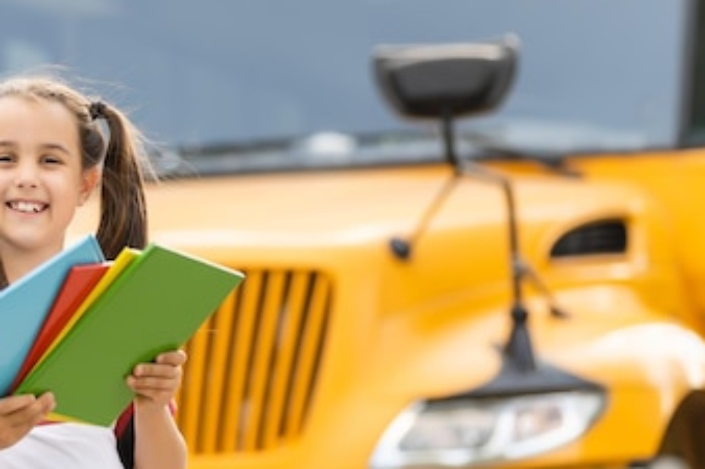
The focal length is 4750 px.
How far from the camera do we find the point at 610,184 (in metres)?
9.58

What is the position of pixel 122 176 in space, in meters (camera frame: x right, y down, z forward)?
(-0.28, -0.07, 5.67)

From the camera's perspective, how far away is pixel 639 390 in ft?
27.7

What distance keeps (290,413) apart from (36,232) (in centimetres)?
334

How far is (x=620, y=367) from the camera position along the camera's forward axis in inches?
334

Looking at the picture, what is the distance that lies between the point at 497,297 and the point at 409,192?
440 millimetres

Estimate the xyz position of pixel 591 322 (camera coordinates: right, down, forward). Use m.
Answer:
(0.44, 0.16, 8.86)

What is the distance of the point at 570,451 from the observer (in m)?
8.36

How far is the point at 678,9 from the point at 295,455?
1.74 meters

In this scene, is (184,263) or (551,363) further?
(551,363)

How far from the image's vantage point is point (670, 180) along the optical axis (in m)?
9.64

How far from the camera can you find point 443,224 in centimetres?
923

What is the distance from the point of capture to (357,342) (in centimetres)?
871

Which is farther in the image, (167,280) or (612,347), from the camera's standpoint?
(612,347)

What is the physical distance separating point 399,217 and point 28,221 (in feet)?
12.9

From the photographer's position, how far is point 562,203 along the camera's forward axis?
9.39 m

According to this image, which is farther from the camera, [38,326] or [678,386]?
[678,386]

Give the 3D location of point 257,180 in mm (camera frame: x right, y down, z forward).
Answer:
(-197, -113, 9857)

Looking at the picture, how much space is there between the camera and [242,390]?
864cm

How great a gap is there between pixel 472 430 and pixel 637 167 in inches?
54.9

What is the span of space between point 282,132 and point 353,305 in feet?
4.26
